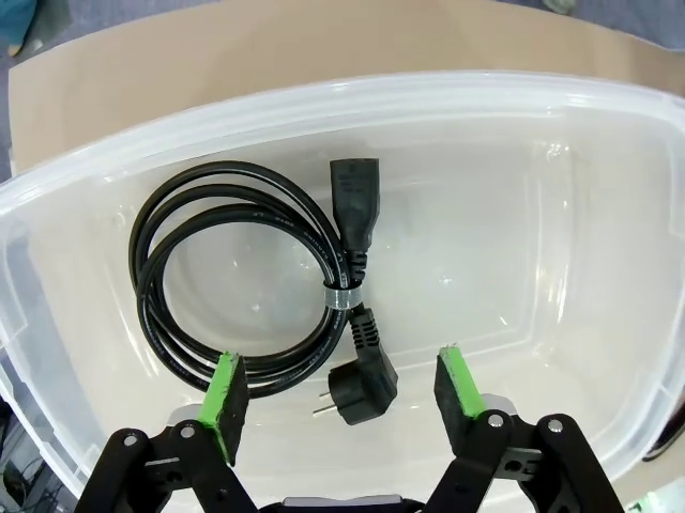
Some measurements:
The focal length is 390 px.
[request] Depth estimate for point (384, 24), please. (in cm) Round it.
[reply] I'd say 18 centimetres.
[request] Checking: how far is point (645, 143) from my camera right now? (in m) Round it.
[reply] It's about 0.13 metres away.
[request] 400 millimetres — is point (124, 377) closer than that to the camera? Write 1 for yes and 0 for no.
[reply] 1
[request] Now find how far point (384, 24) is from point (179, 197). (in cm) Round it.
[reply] About 14 centimetres.
